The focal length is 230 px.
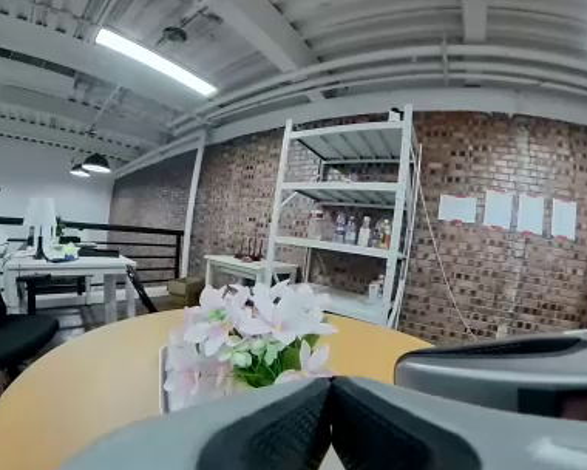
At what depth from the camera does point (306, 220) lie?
96.28 inches

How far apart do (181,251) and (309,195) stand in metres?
2.472

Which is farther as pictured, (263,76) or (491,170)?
(263,76)

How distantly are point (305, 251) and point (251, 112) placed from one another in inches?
80.84

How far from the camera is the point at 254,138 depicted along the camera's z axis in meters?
3.040

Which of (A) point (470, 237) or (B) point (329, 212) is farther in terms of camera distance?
(B) point (329, 212)

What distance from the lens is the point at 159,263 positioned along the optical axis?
369.4 centimetres

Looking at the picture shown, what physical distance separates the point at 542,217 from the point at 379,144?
4.682 feet

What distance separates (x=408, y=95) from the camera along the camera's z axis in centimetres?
193.2

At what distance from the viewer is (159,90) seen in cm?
274.3

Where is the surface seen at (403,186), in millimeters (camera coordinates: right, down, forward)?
(641, -304, 1281)

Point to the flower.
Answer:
(246,336)

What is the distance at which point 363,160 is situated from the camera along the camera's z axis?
2073 mm

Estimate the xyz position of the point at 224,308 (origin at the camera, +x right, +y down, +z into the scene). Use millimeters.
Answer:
(-78, 80, 250)

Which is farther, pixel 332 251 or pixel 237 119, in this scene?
pixel 237 119

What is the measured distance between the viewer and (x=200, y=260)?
341.6 cm

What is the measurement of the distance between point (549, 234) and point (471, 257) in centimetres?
66.9

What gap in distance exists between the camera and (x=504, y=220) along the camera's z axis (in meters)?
1.376
